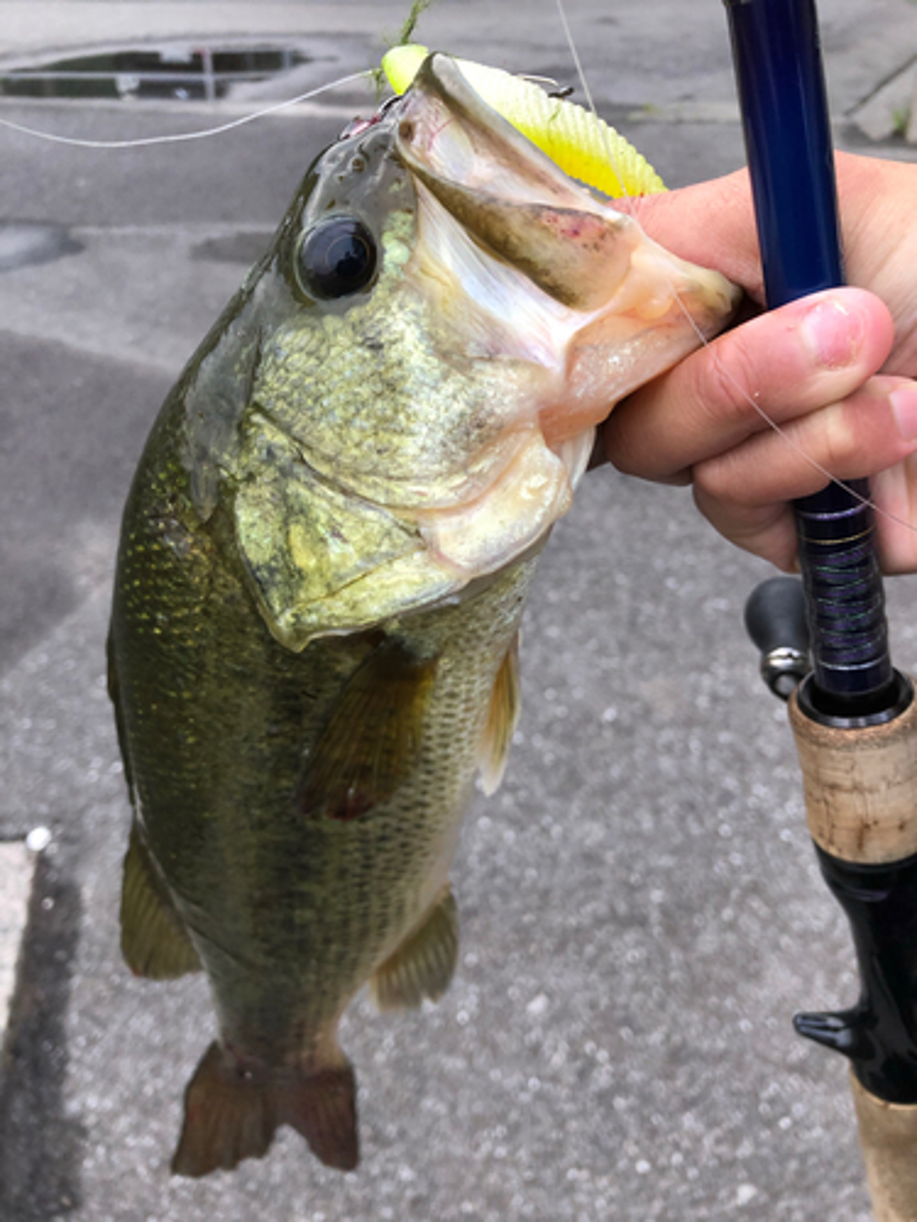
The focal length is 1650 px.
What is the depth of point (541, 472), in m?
0.421
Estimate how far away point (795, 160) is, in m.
0.374
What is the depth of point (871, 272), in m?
0.460
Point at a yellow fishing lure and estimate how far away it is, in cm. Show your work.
Position in the image: (546, 125)
Opposite edges: (394, 47), (663, 186)
Span in the image = sqrt((663 - 394)^2 + (186 - 47)^2) = 303 px
Real span ≈ 7.5 cm
Distance = focal length * real span / span in the image = 1650 * 7.5 / 303 = 40.8 cm
